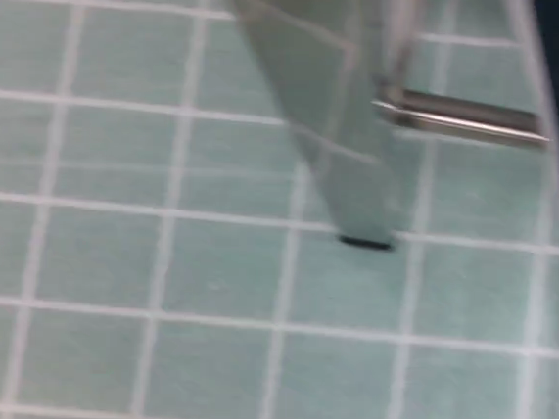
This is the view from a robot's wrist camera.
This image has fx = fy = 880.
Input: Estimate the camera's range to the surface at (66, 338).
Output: 0.351m
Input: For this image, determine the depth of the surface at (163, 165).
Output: 0.357m
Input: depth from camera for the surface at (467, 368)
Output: 0.324m
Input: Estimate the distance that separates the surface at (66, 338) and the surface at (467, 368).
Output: 0.153m
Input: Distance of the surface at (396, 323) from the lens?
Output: 0.331m
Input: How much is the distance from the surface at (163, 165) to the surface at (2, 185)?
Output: 0.063m
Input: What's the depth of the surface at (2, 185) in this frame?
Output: 0.366m
